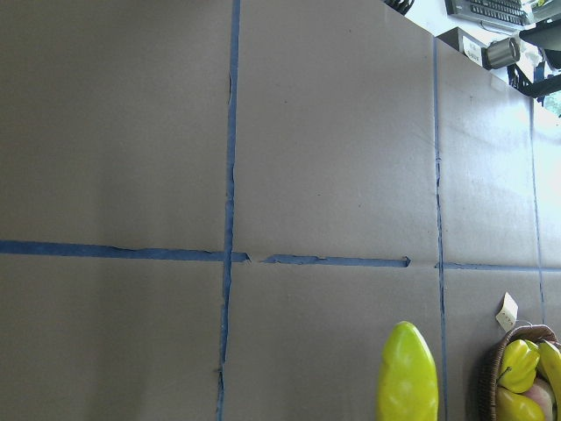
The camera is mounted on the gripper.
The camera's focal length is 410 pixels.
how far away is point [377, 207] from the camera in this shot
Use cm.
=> 56.7 cm
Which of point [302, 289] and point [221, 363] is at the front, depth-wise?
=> point [221, 363]
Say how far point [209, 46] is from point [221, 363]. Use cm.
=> 32.2 cm
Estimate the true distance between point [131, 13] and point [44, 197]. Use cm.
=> 18.7 cm
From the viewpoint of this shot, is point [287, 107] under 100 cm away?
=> yep
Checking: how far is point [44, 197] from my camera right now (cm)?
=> 31.8 cm
